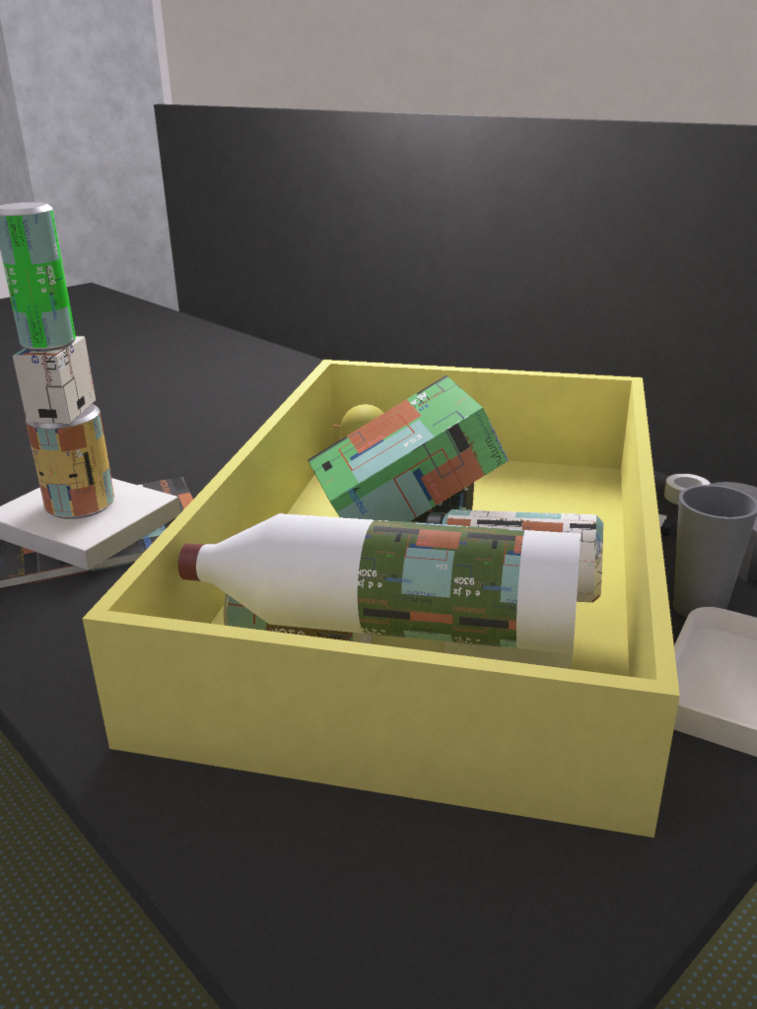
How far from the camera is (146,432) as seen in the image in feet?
4.035

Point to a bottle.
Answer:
(400, 579)

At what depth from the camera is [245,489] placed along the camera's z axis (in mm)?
856

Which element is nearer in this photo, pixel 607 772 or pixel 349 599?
pixel 607 772

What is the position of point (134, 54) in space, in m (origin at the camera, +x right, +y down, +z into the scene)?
(-0.822, -1.517, 2.904)

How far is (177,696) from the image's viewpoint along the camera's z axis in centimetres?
61.7

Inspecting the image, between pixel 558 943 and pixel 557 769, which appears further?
pixel 557 769

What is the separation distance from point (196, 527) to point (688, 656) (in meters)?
0.440

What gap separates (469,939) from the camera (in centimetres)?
51.1

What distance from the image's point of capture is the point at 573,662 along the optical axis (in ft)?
2.423

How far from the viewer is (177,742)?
2.095ft

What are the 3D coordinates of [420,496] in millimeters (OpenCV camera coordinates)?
(39, -8, 811)

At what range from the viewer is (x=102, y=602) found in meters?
0.622

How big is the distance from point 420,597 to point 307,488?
45.9cm

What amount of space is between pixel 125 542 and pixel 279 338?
3.848 ft

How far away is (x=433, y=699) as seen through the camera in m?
0.565

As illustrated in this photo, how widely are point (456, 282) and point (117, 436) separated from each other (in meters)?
0.674
